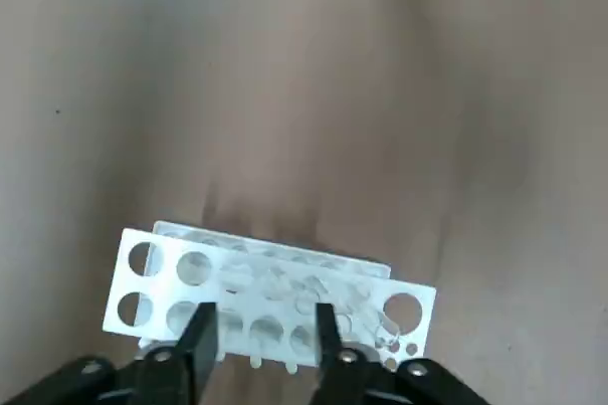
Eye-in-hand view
Along the approach direction, how far is the small white perforated plastic rack at [266, 292] past the fingertips (centimetres)? Round it. Just the number. Answer: 11
Gripper pointing at the small white perforated plastic rack at [266, 292] with under 4.3 cm of offset from its axis? True or false? Answer: True
